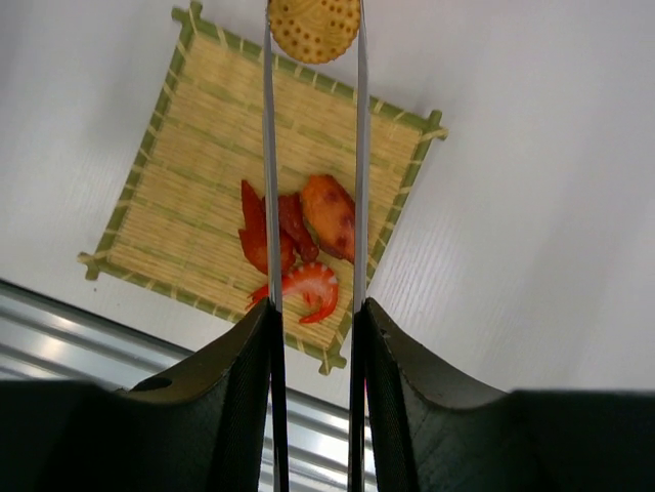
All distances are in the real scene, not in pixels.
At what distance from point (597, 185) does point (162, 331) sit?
0.391m

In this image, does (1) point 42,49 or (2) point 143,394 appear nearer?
(2) point 143,394

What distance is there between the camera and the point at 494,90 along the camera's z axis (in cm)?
32.9

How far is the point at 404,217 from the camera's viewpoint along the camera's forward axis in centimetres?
33.5

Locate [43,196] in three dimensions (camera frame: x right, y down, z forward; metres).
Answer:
(-0.232, -0.043, 0.324)

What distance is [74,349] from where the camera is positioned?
0.337m

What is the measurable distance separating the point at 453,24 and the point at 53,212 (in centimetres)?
36.2

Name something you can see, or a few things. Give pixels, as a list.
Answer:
- orange round slice (314, 26)

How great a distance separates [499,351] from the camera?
1.149 feet

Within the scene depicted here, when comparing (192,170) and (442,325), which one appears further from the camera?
(442,325)

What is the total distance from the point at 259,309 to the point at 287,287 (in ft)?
0.635

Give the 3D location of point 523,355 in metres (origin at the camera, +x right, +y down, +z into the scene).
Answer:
(0.173, 0.093, 0.352)

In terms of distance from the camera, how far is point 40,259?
12.94 inches

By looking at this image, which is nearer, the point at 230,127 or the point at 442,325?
the point at 230,127

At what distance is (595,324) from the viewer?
13.83 inches

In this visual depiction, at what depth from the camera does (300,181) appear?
0.326 meters

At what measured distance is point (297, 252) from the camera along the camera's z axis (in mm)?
326

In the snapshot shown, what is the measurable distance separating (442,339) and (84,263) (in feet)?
0.969
